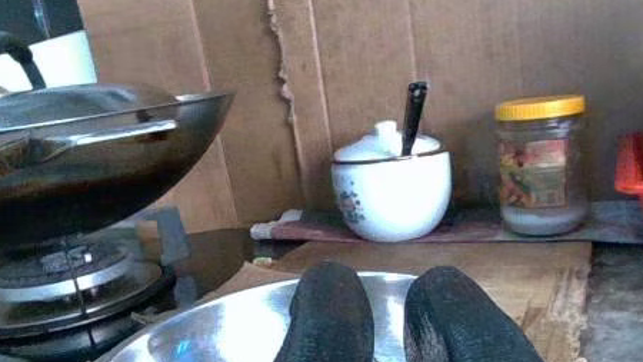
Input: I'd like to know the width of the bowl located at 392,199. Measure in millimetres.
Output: 109 millimetres
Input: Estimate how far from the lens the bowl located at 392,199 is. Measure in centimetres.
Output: 52.7 centimetres
